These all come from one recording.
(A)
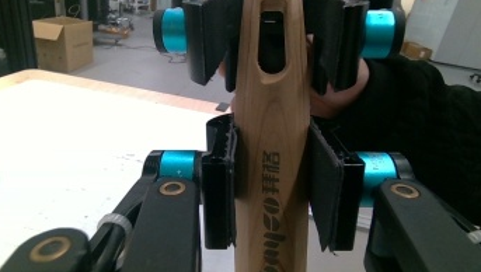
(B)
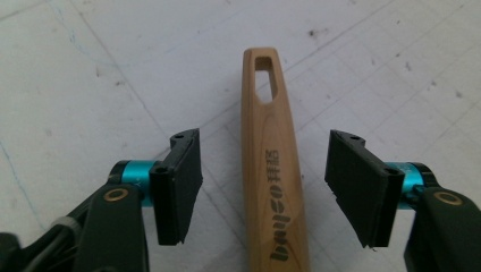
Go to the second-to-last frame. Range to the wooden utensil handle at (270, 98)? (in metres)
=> 0.08 metres.
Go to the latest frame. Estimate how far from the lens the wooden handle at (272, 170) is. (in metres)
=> Depth: 0.10 metres.
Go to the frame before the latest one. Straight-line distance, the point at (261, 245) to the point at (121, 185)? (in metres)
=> Best guess: 0.31 metres.
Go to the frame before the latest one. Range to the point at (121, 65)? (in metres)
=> The camera is 2.83 metres from the point at (121, 65).
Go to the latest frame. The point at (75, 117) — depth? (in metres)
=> The depth is 0.13 metres.
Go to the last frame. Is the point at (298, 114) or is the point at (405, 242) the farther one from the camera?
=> The point at (298, 114) is deeper.
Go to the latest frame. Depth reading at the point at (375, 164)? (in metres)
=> The point at (375, 164) sits about 0.07 metres away.
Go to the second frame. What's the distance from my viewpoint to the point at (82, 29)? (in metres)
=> I'd say 0.15 metres.
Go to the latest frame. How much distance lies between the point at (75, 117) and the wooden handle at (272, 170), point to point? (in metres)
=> Close to 0.10 metres.
